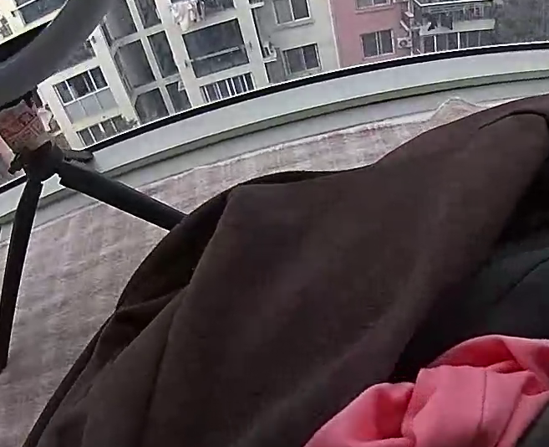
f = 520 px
- further back: the surface at (92, 182) or the surface at (268, 392): The surface at (92, 182).
- the surface at (456, 168) range from camera: 19.2 cm.
- the surface at (529, 40) z distance from camera: 53.8 cm.
- true distance the surface at (268, 392) to the surface at (456, 168): 11.6 cm.
- the surface at (63, 6) depth: 32.1 cm.
